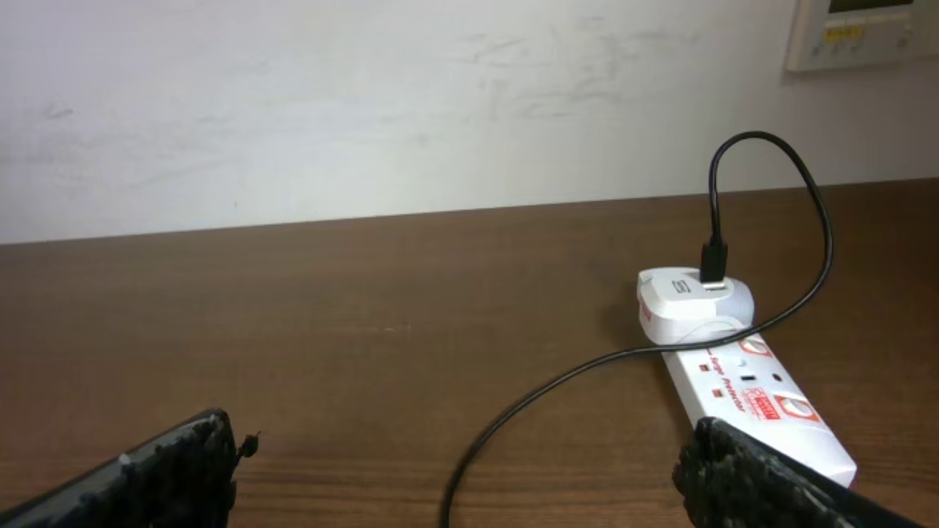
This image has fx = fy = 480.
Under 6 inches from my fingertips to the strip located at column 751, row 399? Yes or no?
no
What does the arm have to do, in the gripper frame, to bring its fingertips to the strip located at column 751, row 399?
right by 6.5 inches, then down by 4.5 inches, then forward by 5.7 inches
